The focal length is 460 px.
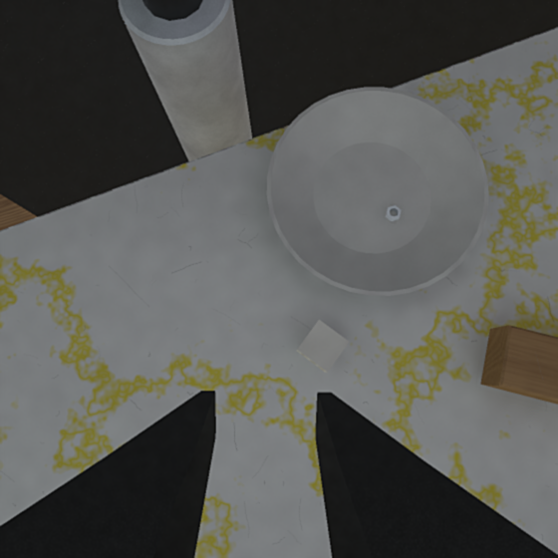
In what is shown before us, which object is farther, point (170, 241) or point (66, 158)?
point (66, 158)

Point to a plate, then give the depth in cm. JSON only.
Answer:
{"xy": [369, 175], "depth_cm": 34.4}

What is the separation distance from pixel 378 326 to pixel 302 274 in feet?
0.216

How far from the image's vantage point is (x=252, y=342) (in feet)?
1.067

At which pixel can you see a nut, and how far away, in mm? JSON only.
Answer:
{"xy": [395, 209], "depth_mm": 335}

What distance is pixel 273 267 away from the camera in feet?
1.101

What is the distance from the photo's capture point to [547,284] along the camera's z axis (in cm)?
33.0

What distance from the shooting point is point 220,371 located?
322mm

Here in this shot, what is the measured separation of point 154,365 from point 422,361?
19.0cm

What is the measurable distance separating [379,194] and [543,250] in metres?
0.127

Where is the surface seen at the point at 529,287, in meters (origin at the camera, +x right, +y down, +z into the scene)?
(0.182, 0.006, 0.330)

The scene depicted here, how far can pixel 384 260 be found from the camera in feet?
1.075

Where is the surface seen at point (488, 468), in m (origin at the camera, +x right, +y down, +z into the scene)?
(0.141, 0.128, 0.307)

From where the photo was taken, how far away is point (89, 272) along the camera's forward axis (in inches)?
13.25

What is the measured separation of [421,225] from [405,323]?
0.241 ft

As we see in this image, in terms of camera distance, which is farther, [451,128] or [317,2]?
[317,2]

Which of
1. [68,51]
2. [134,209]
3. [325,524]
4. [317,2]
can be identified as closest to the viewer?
[325,524]

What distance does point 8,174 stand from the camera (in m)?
0.711

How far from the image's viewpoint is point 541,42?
368 millimetres
